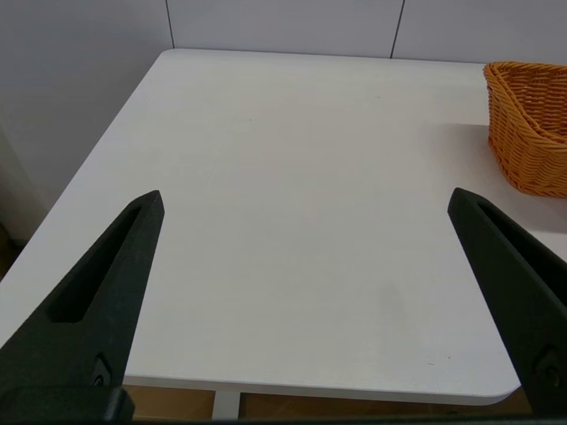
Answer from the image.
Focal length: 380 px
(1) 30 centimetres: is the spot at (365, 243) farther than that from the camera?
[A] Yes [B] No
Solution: A
